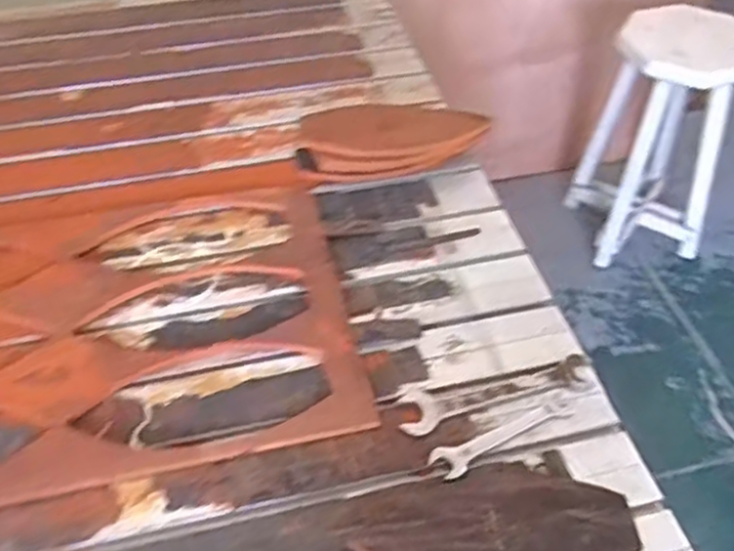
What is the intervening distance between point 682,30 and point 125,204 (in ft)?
4.28

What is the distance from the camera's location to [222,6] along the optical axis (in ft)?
5.08

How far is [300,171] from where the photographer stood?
117.1 centimetres

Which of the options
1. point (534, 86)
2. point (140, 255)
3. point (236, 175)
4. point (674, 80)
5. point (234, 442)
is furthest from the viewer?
point (534, 86)

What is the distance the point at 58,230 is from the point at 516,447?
28.76 inches

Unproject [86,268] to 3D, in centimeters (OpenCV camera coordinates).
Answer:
(-40.4, -1.1, 103.9)

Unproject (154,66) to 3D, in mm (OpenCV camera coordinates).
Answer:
(-409, -402, 1389)

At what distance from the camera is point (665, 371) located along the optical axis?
71.05 inches

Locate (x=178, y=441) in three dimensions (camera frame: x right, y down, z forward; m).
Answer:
(-0.221, 0.194, 0.843)

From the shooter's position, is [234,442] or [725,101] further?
[725,101]

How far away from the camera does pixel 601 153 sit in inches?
79.37

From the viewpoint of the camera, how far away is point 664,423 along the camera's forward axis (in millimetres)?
1816

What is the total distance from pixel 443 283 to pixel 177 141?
546 millimetres

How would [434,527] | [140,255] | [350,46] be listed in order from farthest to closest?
[350,46] > [140,255] > [434,527]

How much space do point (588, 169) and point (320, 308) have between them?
1.33 meters

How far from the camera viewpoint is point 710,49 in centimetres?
163.9

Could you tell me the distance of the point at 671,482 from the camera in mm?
1577

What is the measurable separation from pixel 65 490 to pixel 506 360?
54.5cm

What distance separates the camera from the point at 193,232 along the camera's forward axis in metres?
1.09

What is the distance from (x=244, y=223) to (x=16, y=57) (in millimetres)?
720

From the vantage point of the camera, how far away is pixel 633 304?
1.95 m

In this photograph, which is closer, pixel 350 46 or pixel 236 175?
pixel 236 175

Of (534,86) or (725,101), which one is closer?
(725,101)
